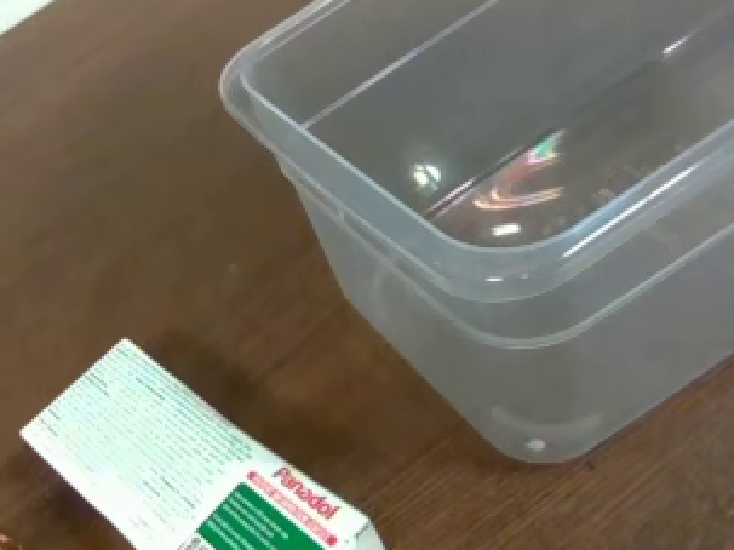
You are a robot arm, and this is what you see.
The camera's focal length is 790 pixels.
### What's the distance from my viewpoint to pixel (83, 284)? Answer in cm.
34.4 centimetres.

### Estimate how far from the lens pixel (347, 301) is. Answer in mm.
Somewhere near 299 millimetres.

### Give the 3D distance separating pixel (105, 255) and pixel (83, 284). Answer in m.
My estimate is 0.018 metres.

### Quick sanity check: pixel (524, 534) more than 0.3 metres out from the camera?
nope

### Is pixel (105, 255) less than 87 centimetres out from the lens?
yep

